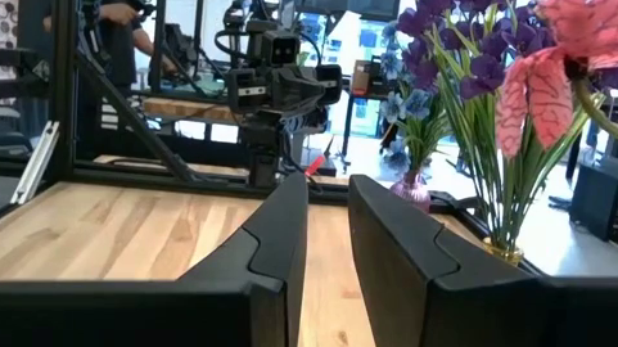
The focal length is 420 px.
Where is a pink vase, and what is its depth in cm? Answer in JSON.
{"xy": [411, 184], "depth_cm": 58.8}
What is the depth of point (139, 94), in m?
1.894
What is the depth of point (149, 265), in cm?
50.0
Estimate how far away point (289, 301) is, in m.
0.061
